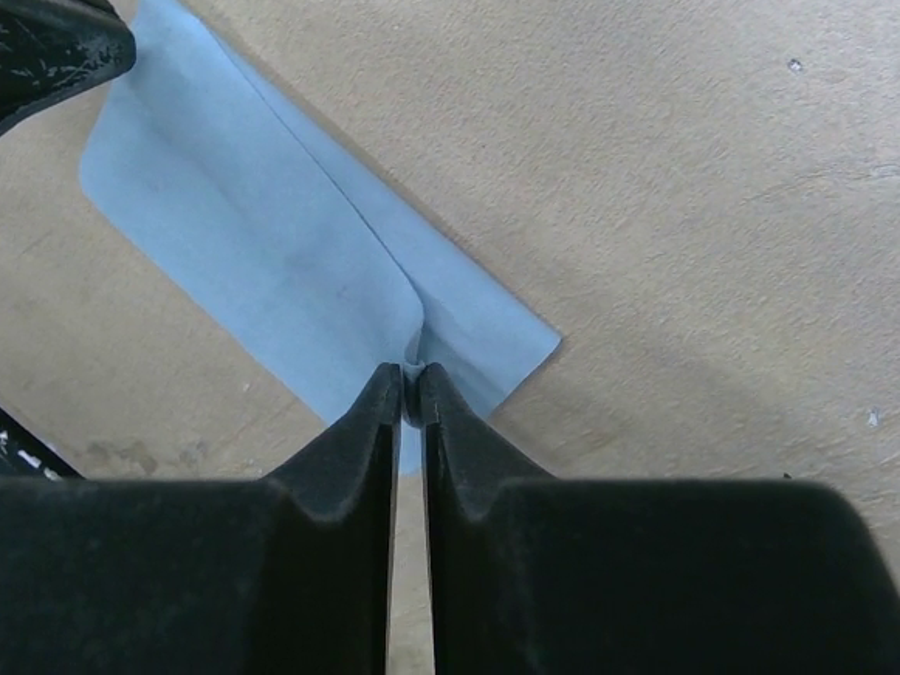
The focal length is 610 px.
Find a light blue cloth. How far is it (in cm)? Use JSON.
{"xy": [278, 232], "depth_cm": 16.6}
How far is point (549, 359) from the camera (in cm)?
15.5
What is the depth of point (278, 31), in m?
0.153
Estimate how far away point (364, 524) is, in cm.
6.4
